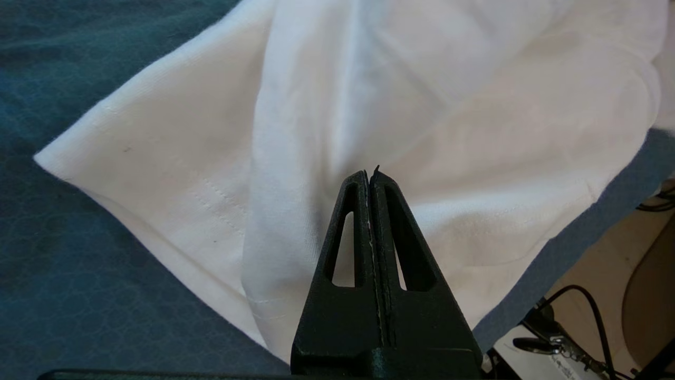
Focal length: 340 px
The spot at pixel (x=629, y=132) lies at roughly 17 cm from the camera.
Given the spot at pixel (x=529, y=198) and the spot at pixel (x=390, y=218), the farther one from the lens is the spot at pixel (x=529, y=198).
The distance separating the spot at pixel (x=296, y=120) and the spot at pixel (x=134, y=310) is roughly 10 cm.
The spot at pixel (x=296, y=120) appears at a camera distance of 13 cm.
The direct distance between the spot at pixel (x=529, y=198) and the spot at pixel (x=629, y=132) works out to 7 cm.
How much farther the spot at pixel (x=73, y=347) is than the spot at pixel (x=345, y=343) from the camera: 6 cm.
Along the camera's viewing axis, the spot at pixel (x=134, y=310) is 13 cm out.
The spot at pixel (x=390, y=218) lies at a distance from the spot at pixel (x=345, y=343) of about 5 cm.
